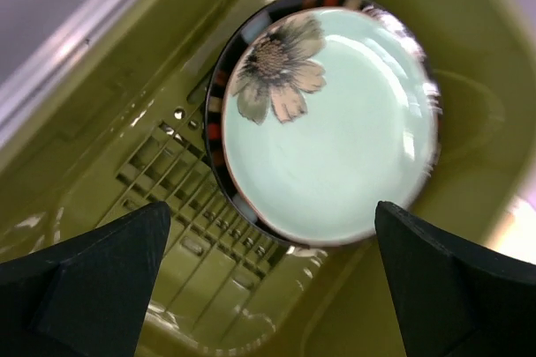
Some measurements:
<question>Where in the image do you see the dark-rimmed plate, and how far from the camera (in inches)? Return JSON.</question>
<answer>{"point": [217, 106], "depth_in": 10.7}</answer>
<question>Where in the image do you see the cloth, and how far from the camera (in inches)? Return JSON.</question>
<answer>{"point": null, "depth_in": null}</answer>
